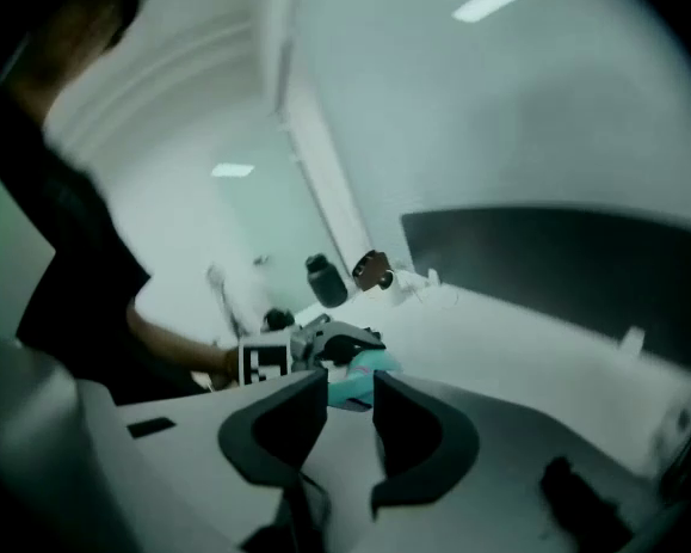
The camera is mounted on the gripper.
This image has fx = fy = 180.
Checking: how far is the point at x=503, y=340 from my camera right now? Use a full sentence.
Answer:
Seen from the camera, the point at x=503, y=340 lies at a depth of 28.3 cm.
Estimate how far from the lens the point at x=207, y=296 is. Use a full sentence.
Answer:
From where the picture was taken, the point at x=207, y=296 is about 185.1 cm away.
Which is at a greater distance from the camera, the point at x=241, y=283 or the point at x=419, y=383? Use a full sentence.
Answer:
Between the point at x=241, y=283 and the point at x=419, y=383, the object deeper in the scene is the point at x=241, y=283.
How far does the point at x=363, y=136 lie from the point of view of this shot? Tell me briefly.
Answer:
The depth of the point at x=363, y=136 is 59.7 cm.
Distance from camera to the point at x=452, y=241: does it exceed 60 cm?
Answer:
No.
Can you measure the point at x=241, y=283 to the point at x=326, y=326? Use a full sentence.
Answer:
Measured in 3D, the distance from the point at x=241, y=283 to the point at x=326, y=326 is 207.4 cm.
